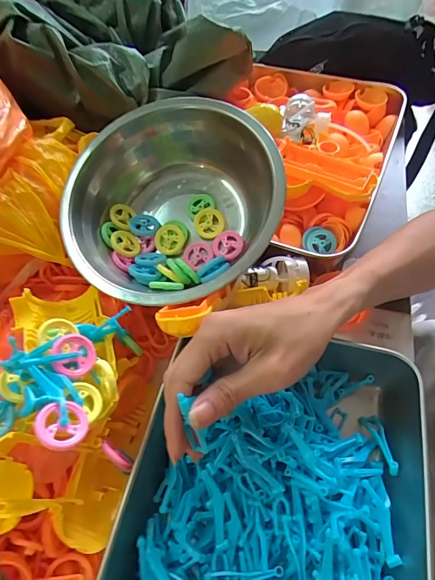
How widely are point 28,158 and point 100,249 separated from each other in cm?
10.8

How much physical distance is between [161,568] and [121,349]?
0.514 ft

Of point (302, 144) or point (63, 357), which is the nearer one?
point (63, 357)

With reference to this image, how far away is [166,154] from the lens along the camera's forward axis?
372 mm

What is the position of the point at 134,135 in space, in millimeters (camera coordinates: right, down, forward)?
(-81, -150, 360)

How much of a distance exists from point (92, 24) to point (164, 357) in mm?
386

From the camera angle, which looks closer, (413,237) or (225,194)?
(413,237)

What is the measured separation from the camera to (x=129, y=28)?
426mm

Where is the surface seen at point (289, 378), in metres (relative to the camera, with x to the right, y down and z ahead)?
(0.044, 0.054, 0.226)

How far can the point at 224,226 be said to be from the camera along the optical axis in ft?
1.207

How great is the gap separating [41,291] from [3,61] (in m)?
0.247

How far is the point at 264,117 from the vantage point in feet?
1.339

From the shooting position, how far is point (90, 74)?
38.6 cm

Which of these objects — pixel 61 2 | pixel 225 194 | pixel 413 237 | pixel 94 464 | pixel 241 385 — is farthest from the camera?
pixel 61 2

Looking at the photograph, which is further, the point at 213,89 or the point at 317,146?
the point at 213,89

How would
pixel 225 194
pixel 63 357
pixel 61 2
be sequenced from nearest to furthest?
pixel 63 357
pixel 225 194
pixel 61 2

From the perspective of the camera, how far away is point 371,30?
482 millimetres

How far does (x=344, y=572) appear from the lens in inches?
9.56

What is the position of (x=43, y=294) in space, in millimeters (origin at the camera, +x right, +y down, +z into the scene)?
(-179, 5, 381)

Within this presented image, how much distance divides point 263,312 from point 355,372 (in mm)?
137

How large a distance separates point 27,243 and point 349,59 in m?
0.458

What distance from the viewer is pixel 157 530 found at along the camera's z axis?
269 mm

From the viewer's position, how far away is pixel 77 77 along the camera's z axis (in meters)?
0.387
